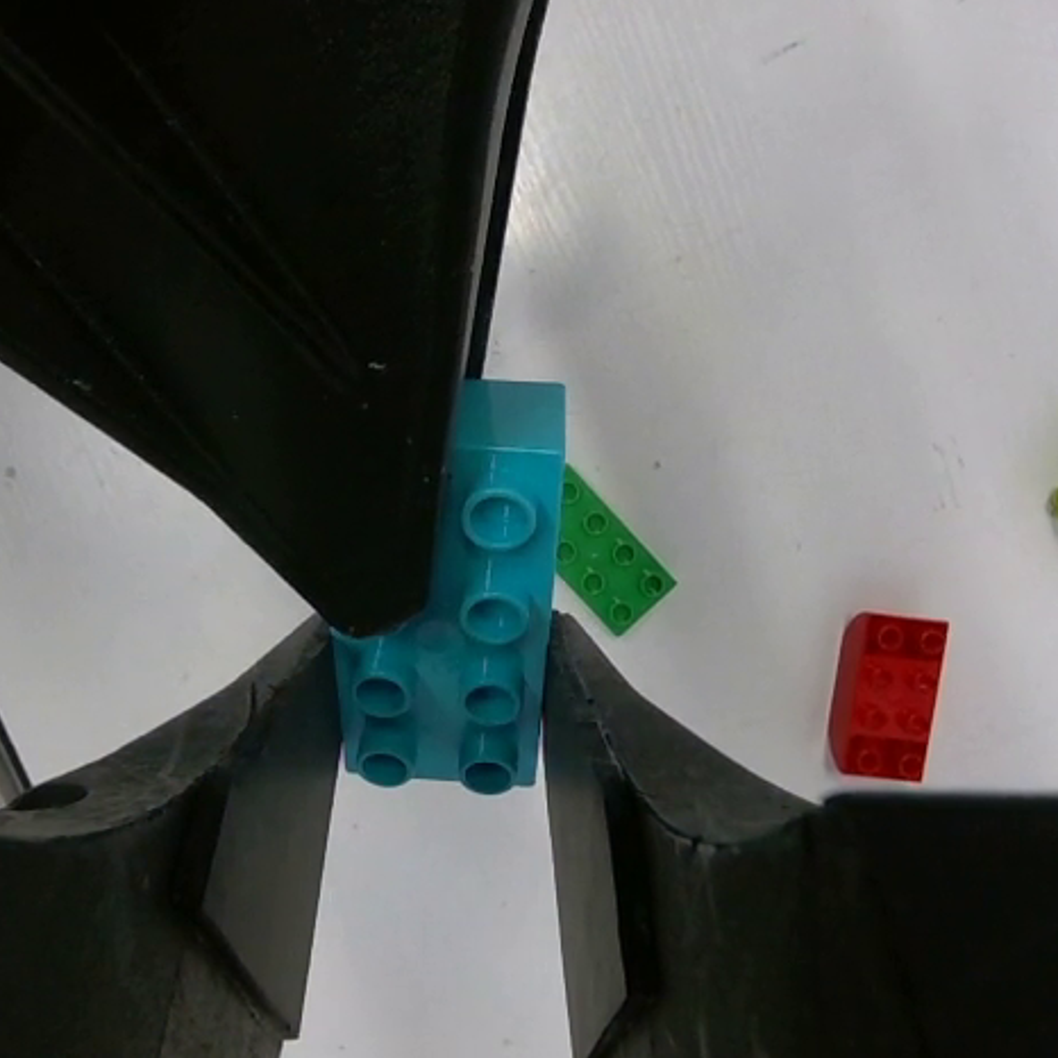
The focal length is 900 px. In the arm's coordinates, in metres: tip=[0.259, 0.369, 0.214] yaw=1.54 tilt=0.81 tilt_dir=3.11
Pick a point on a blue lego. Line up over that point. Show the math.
Blue lego: pixel (480, 595)
Spot straight below the gripper: (442, 632)
Error right in the image ~ 0.007 m
Error up in the image ~ 0.009 m
Image right, in the arm's axes = (cos(yaw), sin(yaw)) = (cos(1.54), sin(1.54)) = (0.031, 1.000)
Image up, in the arm's axes = (-sin(yaw), cos(yaw)) = (-1.000, 0.031)
Move = error right * image right + error up * image up = 0.007 * (0.031, 1.000) + 0.009 * (-1.000, 0.031) = (-0.009, 0.007) m
Target = tip + move = (0.259, 0.369) + (-0.009, 0.007) = (0.250, 0.376) m
Length of the move = sqrt((-0.009)**2 + 0.007**2) = 0.011 m
Lined up before moving (within 0.02 m)? 0.011 < 0.02, so yes
